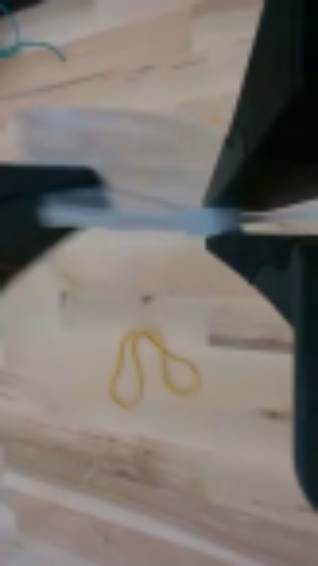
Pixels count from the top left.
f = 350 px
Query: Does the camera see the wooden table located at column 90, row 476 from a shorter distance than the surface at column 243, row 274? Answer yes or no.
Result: No
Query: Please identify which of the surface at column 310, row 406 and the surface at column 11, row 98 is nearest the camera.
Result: surface at column 310, row 406
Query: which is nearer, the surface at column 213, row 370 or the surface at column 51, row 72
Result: surface at column 213, row 370
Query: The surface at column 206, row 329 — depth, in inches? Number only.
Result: 12.0
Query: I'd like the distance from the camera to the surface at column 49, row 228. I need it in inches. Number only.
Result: 3.8
